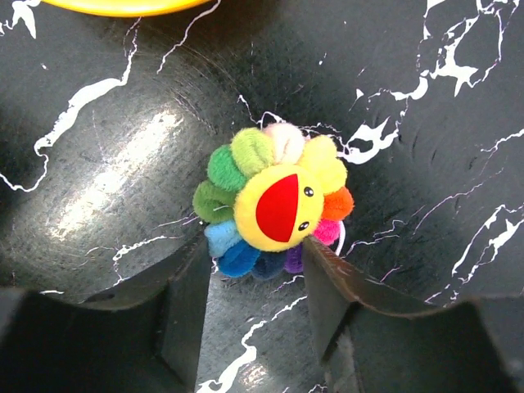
The toy at pixel 273,190 — how wide is it in reality?
Answer:
64 millimeters
At what distance from the camera does the toy at pixel 273,190 appear?
Answer:
127 millimeters
